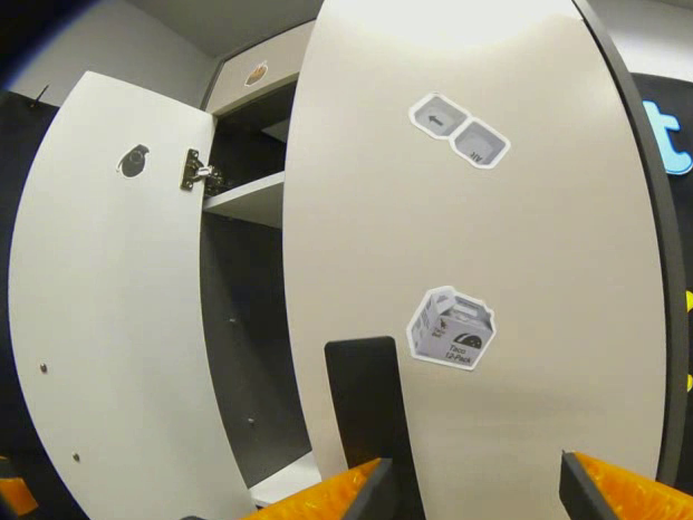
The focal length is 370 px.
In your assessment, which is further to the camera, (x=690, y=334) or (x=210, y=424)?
(x=690, y=334)

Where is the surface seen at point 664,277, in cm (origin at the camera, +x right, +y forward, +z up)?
(21.5, 17.4, -0.7)

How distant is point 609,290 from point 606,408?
0.313 ft

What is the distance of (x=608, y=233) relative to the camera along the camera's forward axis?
19.3 cm

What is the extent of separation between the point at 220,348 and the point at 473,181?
398mm

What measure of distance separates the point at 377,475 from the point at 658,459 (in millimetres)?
227

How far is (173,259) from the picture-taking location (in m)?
0.409

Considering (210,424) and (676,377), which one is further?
(210,424)

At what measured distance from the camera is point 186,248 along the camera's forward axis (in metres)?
0.431

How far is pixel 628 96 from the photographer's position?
0.201 meters

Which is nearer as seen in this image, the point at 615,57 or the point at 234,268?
the point at 615,57

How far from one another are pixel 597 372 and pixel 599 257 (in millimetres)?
90

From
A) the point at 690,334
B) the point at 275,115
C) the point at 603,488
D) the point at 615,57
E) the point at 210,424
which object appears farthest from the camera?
the point at 690,334

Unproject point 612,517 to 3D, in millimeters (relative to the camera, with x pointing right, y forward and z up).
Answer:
(69, 55, -85)

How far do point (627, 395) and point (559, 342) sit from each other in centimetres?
7.2

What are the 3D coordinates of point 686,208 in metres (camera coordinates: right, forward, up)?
(0.878, 0.629, 0.206)

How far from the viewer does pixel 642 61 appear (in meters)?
0.757

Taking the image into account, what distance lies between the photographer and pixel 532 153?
21.5 centimetres

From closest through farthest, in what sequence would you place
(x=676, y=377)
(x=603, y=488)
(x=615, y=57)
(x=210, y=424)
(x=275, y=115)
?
(x=603, y=488) < (x=676, y=377) < (x=615, y=57) < (x=210, y=424) < (x=275, y=115)

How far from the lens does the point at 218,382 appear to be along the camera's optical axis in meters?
0.435

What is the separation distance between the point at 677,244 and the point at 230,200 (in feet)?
1.602

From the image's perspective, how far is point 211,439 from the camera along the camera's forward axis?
0.385 metres

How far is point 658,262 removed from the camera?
0.583ft
